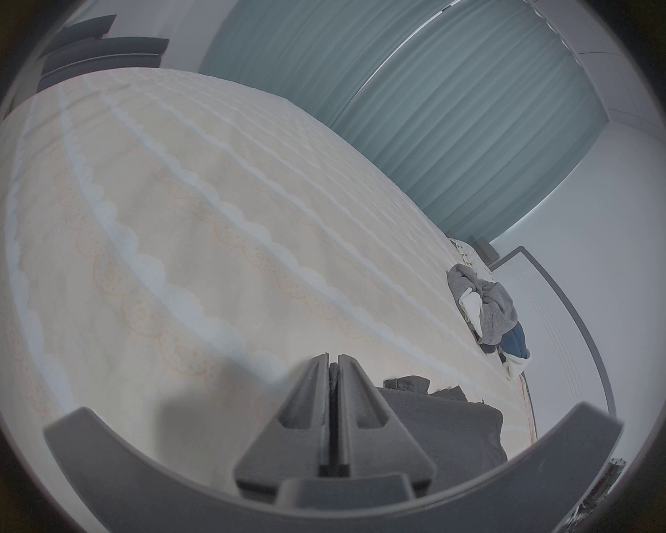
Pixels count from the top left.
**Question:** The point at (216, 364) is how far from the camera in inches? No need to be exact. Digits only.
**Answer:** 3

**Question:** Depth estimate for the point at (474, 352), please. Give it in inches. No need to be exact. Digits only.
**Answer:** 11

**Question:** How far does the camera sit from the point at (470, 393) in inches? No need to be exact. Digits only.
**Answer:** 8

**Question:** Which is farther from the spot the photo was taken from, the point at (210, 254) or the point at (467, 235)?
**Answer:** point at (467, 235)

